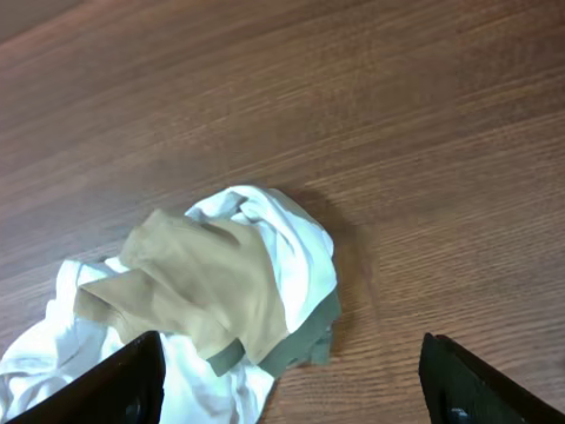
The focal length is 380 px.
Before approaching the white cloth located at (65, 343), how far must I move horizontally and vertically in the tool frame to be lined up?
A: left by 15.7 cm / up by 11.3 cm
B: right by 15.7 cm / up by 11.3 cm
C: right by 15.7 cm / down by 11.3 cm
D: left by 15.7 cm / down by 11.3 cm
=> D
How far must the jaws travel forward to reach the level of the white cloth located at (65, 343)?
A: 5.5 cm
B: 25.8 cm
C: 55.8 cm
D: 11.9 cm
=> D
